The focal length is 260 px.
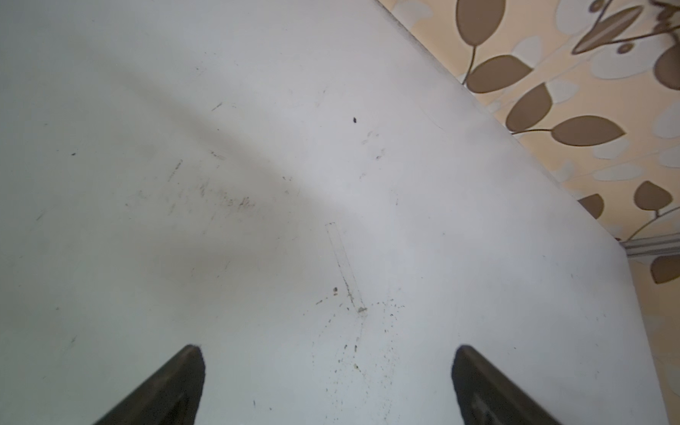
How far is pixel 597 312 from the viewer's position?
20.12 inches

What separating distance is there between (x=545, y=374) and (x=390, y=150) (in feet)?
1.191

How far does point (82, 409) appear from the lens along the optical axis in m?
0.134

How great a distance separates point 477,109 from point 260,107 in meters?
0.432

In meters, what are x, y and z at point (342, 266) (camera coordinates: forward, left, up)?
(0.246, -0.001, -0.049)

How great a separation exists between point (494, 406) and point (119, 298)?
0.201 meters

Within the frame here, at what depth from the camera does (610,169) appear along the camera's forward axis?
0.586m

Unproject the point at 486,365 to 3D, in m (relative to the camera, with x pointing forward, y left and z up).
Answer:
(0.082, -0.046, -0.045)

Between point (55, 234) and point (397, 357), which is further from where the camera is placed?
point (397, 357)

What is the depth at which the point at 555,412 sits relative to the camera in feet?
1.156

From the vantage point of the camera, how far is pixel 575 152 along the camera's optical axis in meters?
0.576

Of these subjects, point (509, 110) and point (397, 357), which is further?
point (509, 110)

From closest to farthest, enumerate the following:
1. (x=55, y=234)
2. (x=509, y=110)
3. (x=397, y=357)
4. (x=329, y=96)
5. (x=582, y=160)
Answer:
(x=55, y=234), (x=397, y=357), (x=329, y=96), (x=509, y=110), (x=582, y=160)

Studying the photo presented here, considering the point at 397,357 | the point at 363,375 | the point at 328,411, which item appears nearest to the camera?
the point at 328,411

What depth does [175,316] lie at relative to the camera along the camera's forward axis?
0.548 ft

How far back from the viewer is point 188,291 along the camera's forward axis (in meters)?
0.175

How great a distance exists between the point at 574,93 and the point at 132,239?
69.3cm

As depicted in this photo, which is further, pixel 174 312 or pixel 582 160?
pixel 582 160

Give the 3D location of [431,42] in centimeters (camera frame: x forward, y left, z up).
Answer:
(48.6, -16.9, 29.6)

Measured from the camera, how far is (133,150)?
18.2 centimetres

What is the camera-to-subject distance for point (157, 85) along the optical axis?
20.4cm

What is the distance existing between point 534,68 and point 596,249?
1.386 feet

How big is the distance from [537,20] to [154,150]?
56.4cm
